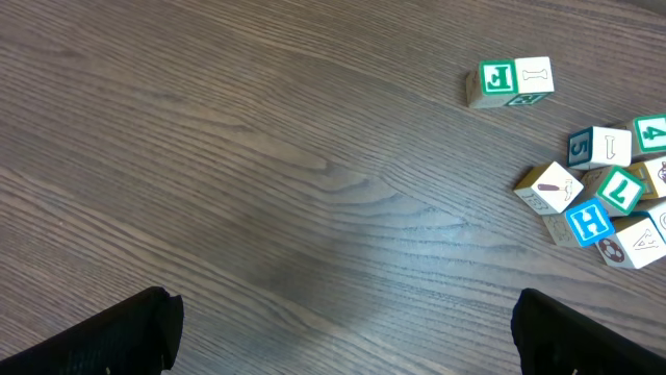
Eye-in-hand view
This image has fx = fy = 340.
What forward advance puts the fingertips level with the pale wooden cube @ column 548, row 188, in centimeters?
16.8 cm

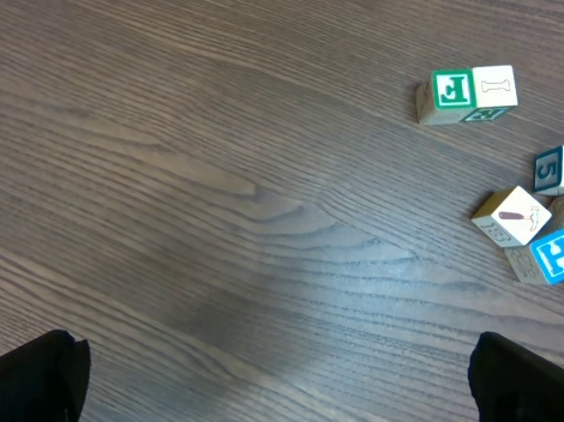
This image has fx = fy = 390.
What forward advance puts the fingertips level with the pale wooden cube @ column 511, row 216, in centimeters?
16.8 cm

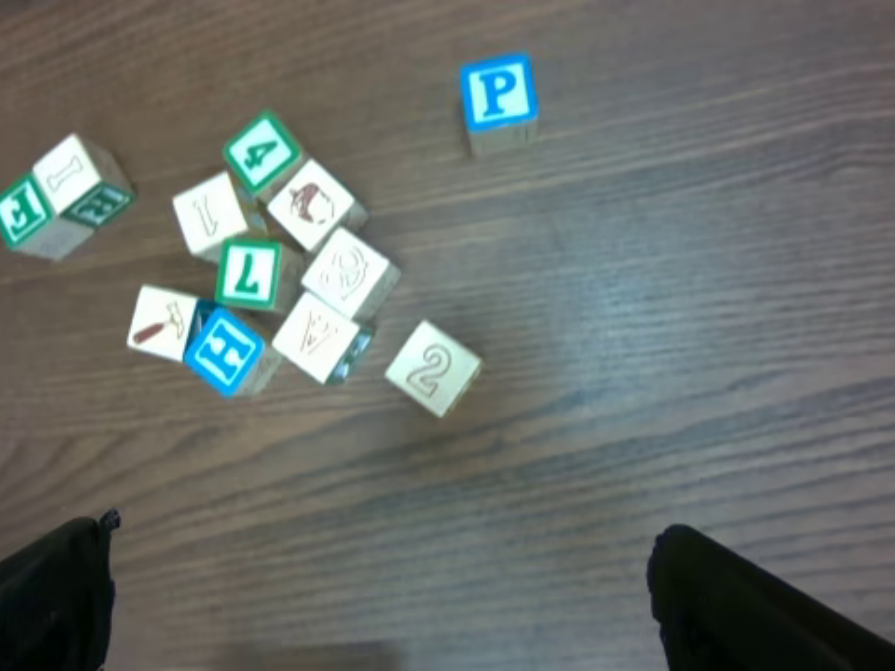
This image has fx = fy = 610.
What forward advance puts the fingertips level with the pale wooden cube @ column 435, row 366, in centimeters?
15.2 cm

